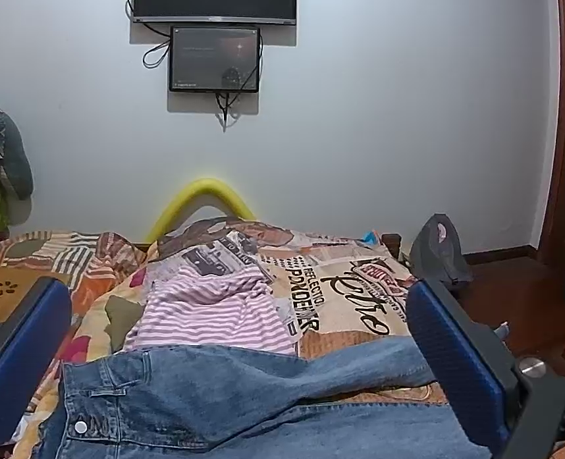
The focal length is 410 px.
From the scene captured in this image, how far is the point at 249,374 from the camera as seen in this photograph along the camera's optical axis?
544 millimetres

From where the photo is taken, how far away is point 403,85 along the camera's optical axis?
1904 mm

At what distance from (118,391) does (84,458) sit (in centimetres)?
11.7

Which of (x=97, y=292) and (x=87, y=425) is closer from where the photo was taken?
(x=87, y=425)

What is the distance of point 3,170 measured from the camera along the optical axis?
1.525 m

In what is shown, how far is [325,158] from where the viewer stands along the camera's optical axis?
6.415 ft

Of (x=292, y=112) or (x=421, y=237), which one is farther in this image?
(x=421, y=237)

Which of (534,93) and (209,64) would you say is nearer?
(209,64)

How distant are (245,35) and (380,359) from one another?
1482 mm

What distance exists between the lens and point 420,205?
2158 millimetres

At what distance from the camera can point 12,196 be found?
5.520 ft

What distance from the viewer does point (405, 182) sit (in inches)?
82.33

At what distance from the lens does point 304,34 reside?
1.727m

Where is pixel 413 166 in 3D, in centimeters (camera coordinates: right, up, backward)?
(70.3, 31.5, -206.8)

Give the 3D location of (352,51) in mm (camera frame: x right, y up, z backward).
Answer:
(355, 845, -1796)

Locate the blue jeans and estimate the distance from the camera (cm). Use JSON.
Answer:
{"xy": [238, 440], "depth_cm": 47.0}

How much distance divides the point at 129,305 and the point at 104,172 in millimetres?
1195

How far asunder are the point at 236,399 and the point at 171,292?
0.850 feet
